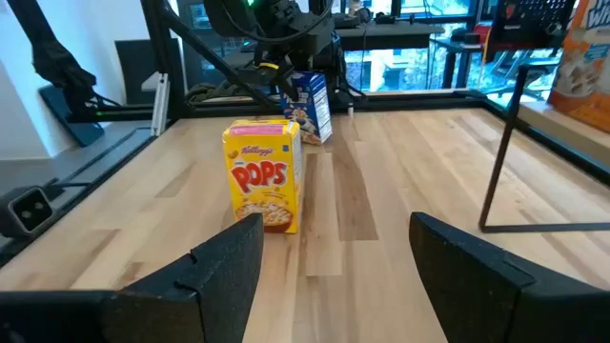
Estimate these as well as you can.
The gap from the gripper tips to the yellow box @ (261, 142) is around 22cm.
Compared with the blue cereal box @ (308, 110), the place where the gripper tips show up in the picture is lower.
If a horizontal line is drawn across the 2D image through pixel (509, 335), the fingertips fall above it.
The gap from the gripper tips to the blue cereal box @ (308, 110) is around 44cm.
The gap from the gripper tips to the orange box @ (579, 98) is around 24cm.
